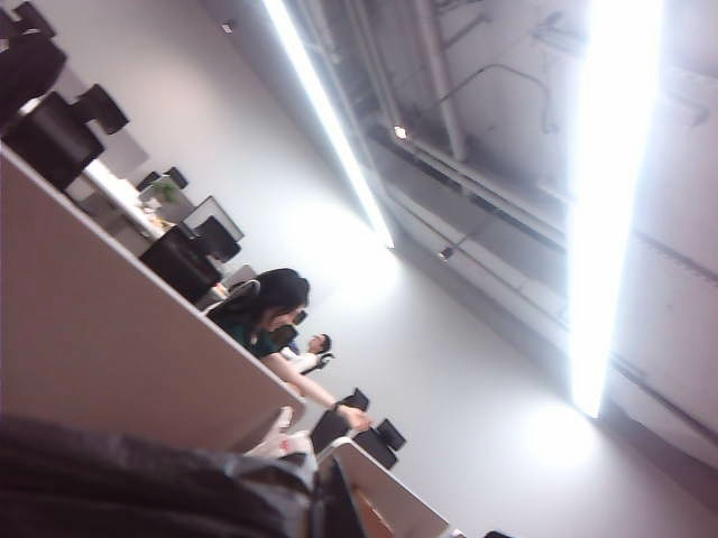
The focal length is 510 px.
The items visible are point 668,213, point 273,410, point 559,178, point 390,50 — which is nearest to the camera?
point 273,410

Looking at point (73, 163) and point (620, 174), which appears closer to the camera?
point (620, 174)

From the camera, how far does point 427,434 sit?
484.4 cm

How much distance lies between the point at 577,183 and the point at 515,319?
2880 mm

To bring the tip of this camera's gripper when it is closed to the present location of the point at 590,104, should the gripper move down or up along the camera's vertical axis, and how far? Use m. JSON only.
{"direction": "up", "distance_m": 0.749}

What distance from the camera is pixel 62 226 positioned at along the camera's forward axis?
53.7 cm

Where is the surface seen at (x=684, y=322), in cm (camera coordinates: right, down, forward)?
(183.4, 30.0, 297.1)

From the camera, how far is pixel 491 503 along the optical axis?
4.362 m

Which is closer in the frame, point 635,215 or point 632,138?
point 632,138

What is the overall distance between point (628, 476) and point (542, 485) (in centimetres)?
71.4

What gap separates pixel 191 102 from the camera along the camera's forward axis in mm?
5402

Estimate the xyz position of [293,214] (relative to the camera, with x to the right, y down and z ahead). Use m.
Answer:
(-0.888, -0.660, 5.996)

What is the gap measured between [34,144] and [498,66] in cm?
305.8

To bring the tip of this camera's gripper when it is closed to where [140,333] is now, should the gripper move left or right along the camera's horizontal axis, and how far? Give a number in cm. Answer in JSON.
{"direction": "left", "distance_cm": 28.9}

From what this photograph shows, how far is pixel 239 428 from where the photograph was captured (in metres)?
0.907

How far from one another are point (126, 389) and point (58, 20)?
5.117 metres

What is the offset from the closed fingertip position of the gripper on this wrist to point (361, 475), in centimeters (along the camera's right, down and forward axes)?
(-0.8, 48.2, 119.8)

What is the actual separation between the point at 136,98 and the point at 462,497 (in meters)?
4.842

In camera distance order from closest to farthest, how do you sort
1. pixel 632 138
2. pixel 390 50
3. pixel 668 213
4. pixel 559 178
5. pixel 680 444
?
pixel 632 138 < pixel 668 213 < pixel 559 178 < pixel 680 444 < pixel 390 50

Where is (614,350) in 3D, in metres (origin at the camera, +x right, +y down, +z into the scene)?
(1.865, 0.607, 3.890)

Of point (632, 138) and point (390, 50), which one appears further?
point (390, 50)

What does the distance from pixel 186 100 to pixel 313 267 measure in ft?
7.385

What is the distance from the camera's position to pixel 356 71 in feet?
17.601

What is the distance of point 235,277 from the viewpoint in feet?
16.675

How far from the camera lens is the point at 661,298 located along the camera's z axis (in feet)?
9.765

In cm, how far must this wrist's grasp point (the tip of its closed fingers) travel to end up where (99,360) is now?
66.1

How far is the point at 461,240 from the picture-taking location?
17.200 feet
